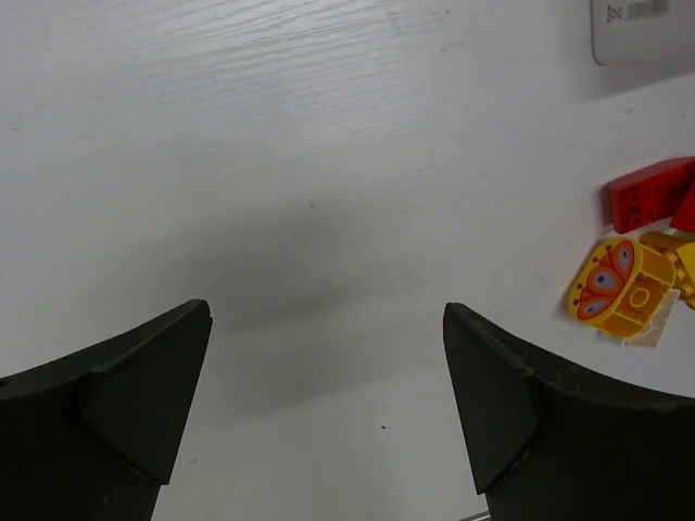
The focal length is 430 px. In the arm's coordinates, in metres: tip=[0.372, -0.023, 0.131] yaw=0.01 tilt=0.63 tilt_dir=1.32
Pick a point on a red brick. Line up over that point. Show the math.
Red brick: at (651, 194)
Going straight down, the gripper lands at: (296, 239)
Gap right in the picture ≈ 0.225 m
Gap up in the picture ≈ 0.025 m
Picture right, in the arm's axes = (cos(yaw), sin(yaw)) = (cos(0.01), sin(0.01)) = (1.000, 0.010)
Picture up, in the arm's axes = (-sin(yaw), cos(yaw)) = (-0.010, 1.000)
Move = gap right × picture right + gap up × picture up = 0.225 × (1.000, 0.010) + 0.025 × (-0.010, 1.000) = (0.225, 0.027) m
New position = tip + move = (0.372, -0.023) + (0.225, 0.027) = (0.597, 0.004) m
Distance to move = √(0.225² + 0.027²) = 0.227 m
Already lined up (within 0.02 m)? 0.227 ≥ 0.02, so no
